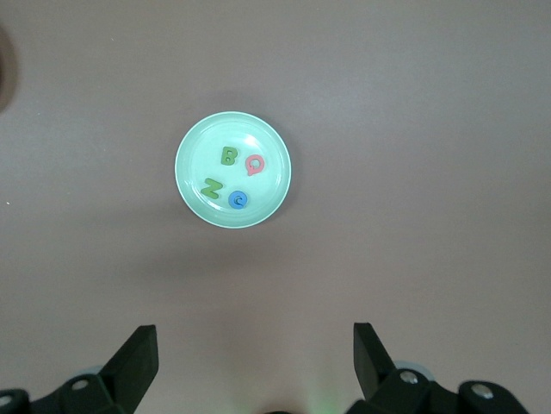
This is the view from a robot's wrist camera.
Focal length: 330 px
distance from camera to pixel (264,349)?
approx. 25.8 inches

Depth of pixel (388,136) from the viewer?
approx. 22.8 inches

I need to know if pixel (71,285) is closer than 13 inches to the camera. Reply YES or NO.
NO

Tell me how far into the scene pixel (303,259) sits, measured from the camera.
approx. 24.5 inches

